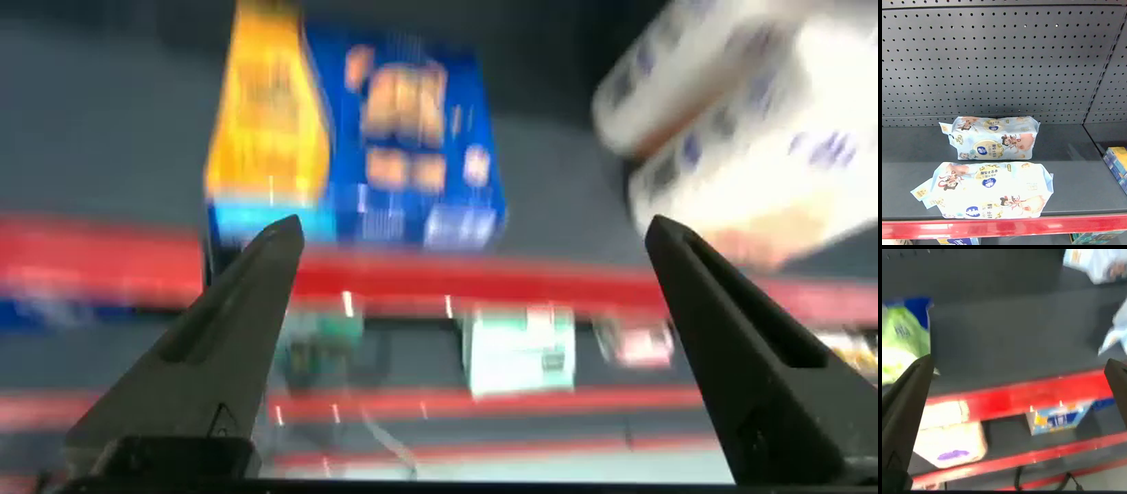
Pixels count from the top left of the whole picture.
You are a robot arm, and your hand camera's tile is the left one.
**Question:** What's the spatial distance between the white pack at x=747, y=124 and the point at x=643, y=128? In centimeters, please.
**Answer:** Approximately 10.5 centimeters.

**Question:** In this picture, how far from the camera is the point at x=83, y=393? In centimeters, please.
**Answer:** The point at x=83, y=393 sits about 52.7 centimeters away.

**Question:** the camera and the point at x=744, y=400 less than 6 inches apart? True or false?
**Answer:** True.

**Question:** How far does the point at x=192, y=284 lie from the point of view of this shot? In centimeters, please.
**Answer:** Close to 24.2 centimeters.

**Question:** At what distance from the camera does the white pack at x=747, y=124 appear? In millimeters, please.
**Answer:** The camera is 260 millimeters from the white pack at x=747, y=124.

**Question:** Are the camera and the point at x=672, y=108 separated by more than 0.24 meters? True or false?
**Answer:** True.

